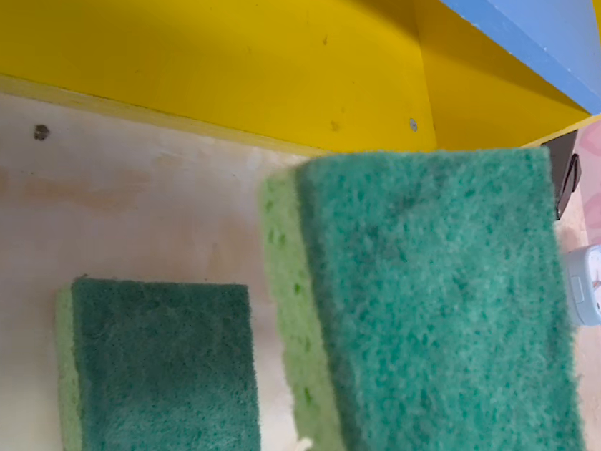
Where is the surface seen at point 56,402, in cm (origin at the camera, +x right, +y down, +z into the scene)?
(-8.8, 6.3, 19.5)

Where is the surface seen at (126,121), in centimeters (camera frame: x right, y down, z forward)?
(-7.3, -4.0, 24.4)

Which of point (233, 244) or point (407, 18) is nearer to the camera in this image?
point (233, 244)

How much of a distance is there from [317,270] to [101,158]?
0.582ft

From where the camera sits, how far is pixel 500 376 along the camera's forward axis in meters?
0.093

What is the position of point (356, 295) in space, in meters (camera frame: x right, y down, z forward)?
(0.010, 0.011, 0.079)

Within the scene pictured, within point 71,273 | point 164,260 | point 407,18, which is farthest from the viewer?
point 407,18

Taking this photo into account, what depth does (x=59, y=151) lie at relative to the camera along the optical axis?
22.2 cm

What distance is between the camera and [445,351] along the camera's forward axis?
8.6 cm

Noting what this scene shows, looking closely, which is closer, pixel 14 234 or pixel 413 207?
pixel 413 207

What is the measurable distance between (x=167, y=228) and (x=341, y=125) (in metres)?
0.130

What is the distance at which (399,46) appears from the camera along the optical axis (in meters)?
0.386

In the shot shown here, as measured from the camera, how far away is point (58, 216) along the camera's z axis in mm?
215

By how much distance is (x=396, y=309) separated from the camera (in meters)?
0.082

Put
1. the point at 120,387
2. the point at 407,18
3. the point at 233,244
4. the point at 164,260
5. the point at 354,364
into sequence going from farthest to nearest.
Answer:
the point at 407,18, the point at 233,244, the point at 164,260, the point at 120,387, the point at 354,364

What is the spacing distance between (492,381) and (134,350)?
14.7 cm

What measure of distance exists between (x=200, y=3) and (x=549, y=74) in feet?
0.583

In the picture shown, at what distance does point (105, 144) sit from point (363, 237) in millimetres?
181

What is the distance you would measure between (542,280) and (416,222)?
0.132ft

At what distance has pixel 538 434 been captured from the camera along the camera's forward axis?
96mm

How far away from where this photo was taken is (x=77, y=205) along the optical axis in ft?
0.722

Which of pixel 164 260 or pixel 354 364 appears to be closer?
pixel 354 364

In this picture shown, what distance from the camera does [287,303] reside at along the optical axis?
8.8 centimetres
